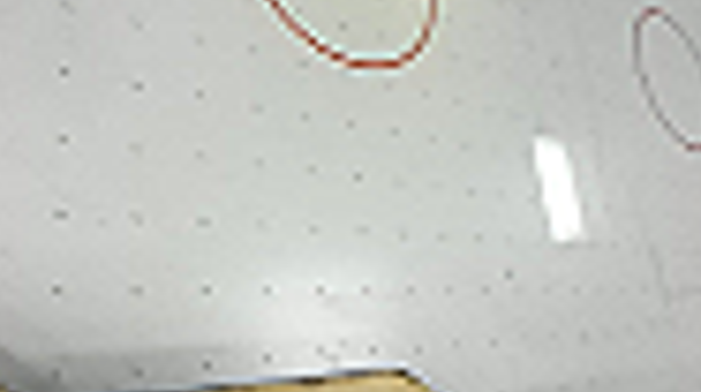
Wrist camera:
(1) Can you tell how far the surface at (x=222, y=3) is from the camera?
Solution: 30.0 cm
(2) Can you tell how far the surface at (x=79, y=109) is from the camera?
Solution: 25.2 cm
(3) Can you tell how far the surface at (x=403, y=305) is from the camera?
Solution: 31.6 cm
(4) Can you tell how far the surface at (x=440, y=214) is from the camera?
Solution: 34.5 cm
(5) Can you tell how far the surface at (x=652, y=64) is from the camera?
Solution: 52.5 cm
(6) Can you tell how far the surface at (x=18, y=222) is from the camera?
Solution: 23.1 cm
